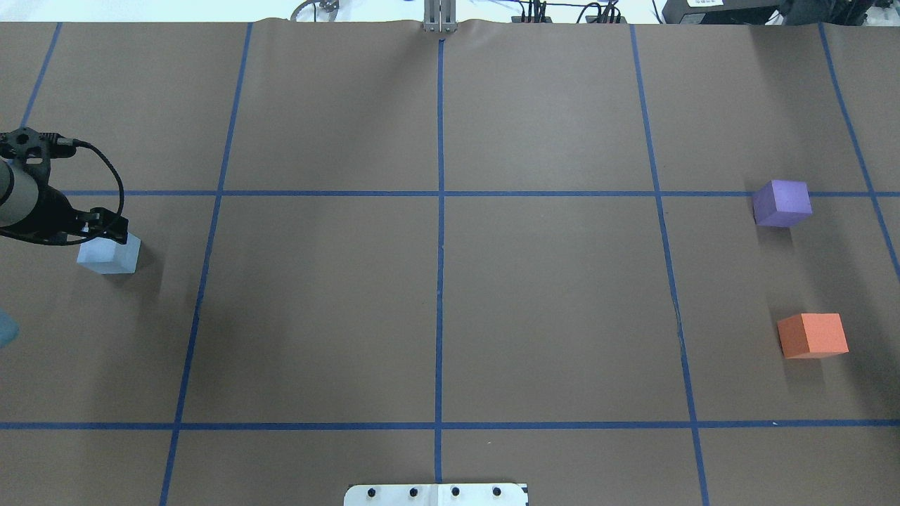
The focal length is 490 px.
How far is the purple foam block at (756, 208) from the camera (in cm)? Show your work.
True size ≈ 6.2 cm
Edges: (754, 192), (757, 225)
Apparent size = sqrt((757 - 754)^2 + (225 - 192)^2) = 33 px
Depth = focal length * true size / apparent size = 490 * 6.2 / 33 = 92.1 cm
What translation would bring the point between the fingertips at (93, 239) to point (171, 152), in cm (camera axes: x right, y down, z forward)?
2.2, -17.0, 16.9
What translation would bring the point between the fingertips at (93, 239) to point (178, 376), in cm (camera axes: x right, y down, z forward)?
11.7, 21.7, 2.5
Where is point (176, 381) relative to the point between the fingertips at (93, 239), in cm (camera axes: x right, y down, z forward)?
11.7, 22.2, 1.7
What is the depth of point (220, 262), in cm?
84.7
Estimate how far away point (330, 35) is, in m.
1.026
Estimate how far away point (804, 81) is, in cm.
98.9
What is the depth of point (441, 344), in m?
0.799
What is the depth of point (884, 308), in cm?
83.6
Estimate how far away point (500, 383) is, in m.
0.785
